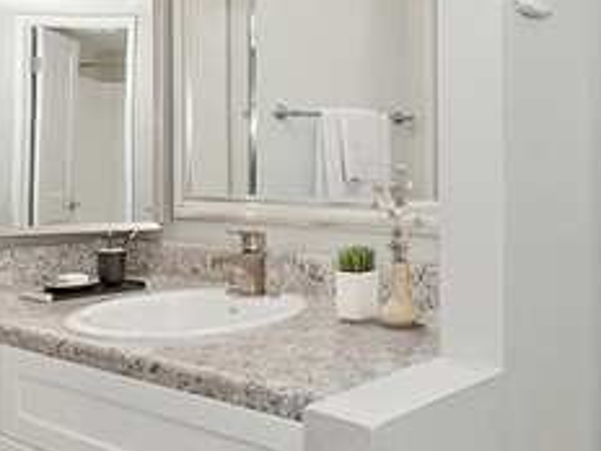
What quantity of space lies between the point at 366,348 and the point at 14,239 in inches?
51.1

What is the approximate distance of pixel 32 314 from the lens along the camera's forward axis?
1790 mm

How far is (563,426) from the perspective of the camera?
1189 mm

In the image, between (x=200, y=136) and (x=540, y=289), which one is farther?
(x=200, y=136)

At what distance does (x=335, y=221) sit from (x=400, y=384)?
890 mm

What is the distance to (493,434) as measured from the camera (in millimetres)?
1055

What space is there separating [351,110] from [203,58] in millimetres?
575

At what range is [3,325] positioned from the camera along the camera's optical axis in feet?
5.55

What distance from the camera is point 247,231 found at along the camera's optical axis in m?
1.98

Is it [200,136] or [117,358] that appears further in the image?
[200,136]

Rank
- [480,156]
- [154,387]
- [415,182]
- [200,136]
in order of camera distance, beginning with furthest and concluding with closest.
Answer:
[200,136]
[415,182]
[154,387]
[480,156]

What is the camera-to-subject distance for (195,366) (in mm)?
1242

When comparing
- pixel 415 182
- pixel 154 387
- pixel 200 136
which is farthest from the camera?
pixel 200 136

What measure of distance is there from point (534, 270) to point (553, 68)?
32 cm

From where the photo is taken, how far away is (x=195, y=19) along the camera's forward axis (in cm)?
227

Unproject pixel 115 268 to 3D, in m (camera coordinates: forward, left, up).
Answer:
(2.15, 0.47, -0.11)

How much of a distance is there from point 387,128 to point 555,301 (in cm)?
77

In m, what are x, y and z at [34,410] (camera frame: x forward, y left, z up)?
(1.61, 0.49, -0.35)

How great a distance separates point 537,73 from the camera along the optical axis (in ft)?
3.53

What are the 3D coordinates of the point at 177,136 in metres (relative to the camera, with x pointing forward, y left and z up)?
(2.34, 0.34, 0.27)

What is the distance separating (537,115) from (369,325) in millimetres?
639

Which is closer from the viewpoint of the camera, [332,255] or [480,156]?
[480,156]

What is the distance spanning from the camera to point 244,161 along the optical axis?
2138 millimetres
